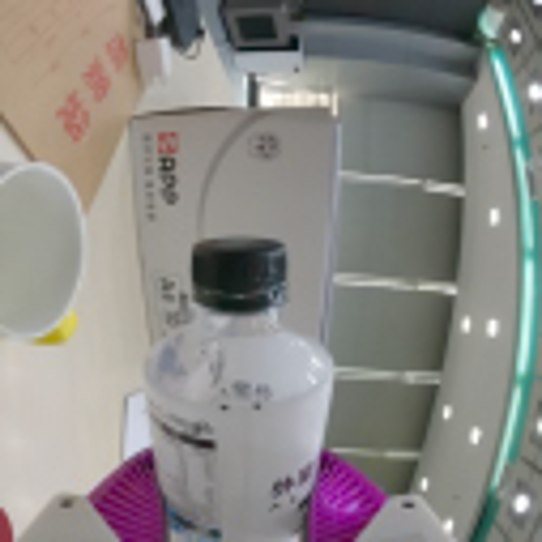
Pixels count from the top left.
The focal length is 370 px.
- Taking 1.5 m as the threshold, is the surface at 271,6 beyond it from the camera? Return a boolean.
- True
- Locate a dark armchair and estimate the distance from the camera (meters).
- The camera can't see the dark armchair from here.
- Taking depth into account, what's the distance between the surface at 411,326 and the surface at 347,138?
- The Euclidean distance from the surface at 411,326 to the surface at 347,138 measures 2.78 m.
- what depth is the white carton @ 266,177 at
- The white carton @ 266,177 appears at a camera distance of 0.37 m.
